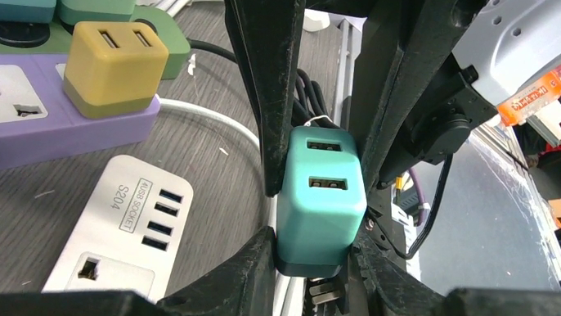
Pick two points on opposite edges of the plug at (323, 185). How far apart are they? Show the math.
True size: about 5.5 cm
Opposite edges: (314, 277), (329, 130)
Apparent size = sqrt((329 - 314)^2 + (277 - 130)^2) = 148 px
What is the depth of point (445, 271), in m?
0.400
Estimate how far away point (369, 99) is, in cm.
12.5
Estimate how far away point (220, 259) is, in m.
0.237
